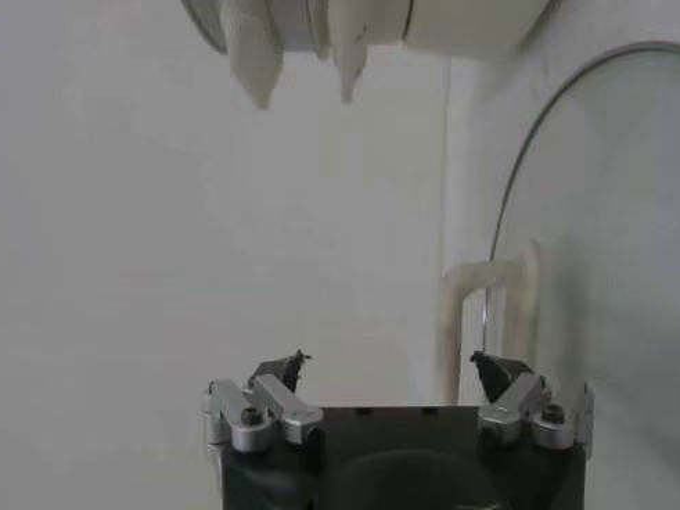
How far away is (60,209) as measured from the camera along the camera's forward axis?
0.573m

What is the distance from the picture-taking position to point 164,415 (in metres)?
0.568

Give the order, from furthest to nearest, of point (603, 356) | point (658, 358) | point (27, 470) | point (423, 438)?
point (27, 470) → point (603, 356) → point (658, 358) → point (423, 438)

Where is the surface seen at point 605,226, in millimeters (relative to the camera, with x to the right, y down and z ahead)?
(133, -14, 222)

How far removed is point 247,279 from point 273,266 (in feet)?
0.118

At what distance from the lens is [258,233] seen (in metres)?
0.583

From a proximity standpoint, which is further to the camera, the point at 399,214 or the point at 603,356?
the point at 399,214

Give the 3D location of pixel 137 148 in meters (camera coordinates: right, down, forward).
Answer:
(-0.251, -0.132, 0.583)

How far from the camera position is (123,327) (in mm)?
570

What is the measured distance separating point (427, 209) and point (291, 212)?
17.5 cm

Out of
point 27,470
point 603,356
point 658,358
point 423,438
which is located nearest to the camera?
point 423,438

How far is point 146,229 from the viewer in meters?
0.578

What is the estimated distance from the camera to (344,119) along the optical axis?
592mm

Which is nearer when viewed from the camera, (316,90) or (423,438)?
(423,438)

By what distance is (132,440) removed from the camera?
564 mm

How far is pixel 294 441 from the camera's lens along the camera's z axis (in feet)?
0.487

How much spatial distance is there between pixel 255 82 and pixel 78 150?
15.97 inches

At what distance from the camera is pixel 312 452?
14.5 cm

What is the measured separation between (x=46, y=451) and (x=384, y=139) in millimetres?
563

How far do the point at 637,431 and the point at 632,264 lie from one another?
0.074 meters

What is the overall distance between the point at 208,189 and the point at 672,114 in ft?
1.655

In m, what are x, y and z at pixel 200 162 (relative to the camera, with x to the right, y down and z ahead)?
(-0.175, -0.115, 0.585)

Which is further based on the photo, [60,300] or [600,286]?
[60,300]
